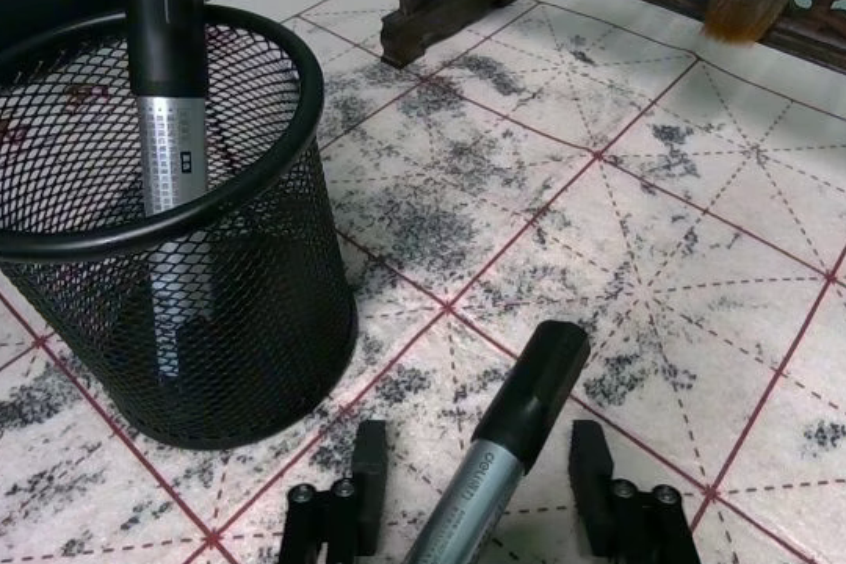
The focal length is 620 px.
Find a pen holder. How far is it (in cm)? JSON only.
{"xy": [240, 347], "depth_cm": 15.6}
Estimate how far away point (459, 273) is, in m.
0.23
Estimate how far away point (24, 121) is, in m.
0.17
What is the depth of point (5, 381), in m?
0.20
